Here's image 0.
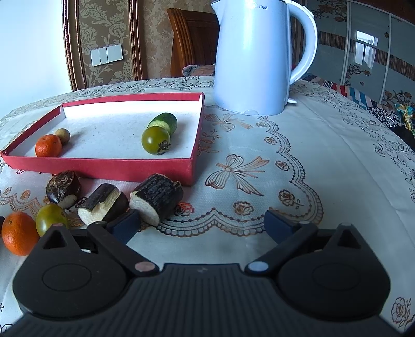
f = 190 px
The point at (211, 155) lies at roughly 9.1 inches from the camera.
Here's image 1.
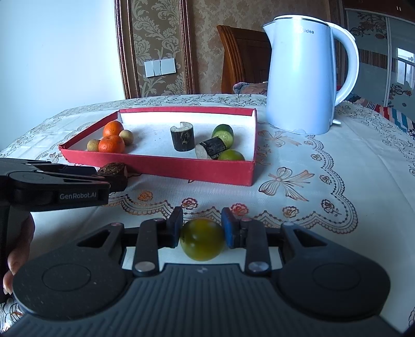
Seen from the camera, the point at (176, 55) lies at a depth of 38.2 inches.
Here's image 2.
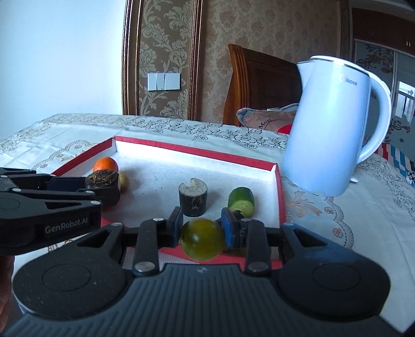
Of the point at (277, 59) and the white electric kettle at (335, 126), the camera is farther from the point at (277, 59).
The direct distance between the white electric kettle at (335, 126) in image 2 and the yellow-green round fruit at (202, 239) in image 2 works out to 10.9 inches.
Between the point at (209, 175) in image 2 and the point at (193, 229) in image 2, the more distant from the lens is the point at (209, 175) in image 2.
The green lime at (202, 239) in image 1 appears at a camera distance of 4.4 inches.
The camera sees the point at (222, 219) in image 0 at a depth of 6.2 inches.
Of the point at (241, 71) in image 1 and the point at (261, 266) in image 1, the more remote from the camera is the point at (241, 71) in image 1.
